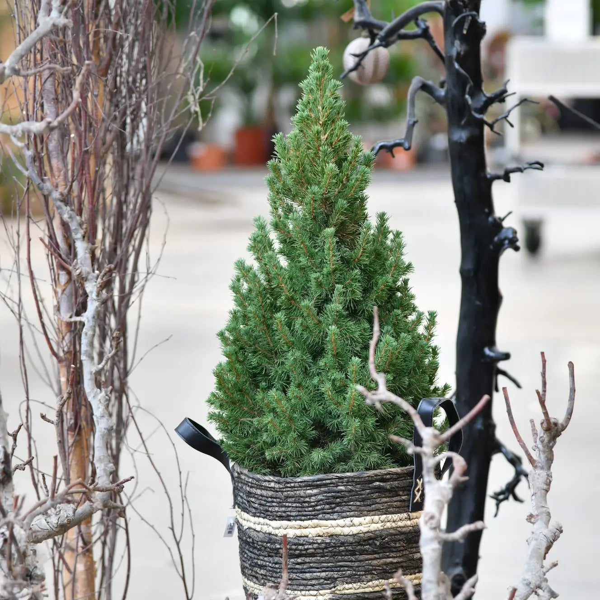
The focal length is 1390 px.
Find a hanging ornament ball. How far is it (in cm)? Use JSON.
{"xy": [368, 63], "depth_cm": 238.0}
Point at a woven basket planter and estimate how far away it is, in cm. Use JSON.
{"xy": [327, 532], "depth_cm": 163.4}
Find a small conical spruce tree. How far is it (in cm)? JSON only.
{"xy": [319, 311], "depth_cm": 169.8}
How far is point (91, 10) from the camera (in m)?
1.845
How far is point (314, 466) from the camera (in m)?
1.663
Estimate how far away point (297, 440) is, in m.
1.654
